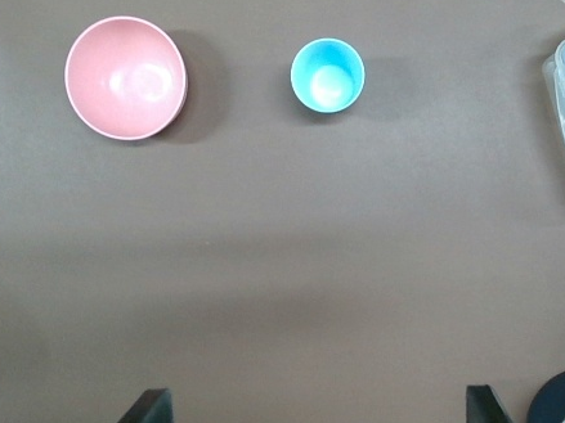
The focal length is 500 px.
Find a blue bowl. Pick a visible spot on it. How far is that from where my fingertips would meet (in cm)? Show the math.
Where the fingertips would meet: at (321, 392), depth ≈ 16.4 cm
Blue bowl: at (327, 68), depth ≈ 58.8 cm
Ahead = object depth - fingertip depth = 58.8 - 16.4 = 42.4 cm
Right of the fingertips ≈ -2.1 cm
Down from the fingertips ≈ -22.9 cm
Total distance = sqrt(ahead^2 + right^2 + down^2) = sqrt(42.4^2 + (-2.1)^2 + (-22.9)^2) = 48.2 cm
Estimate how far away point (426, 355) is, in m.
0.627
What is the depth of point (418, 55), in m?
0.595
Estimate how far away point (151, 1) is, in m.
0.591
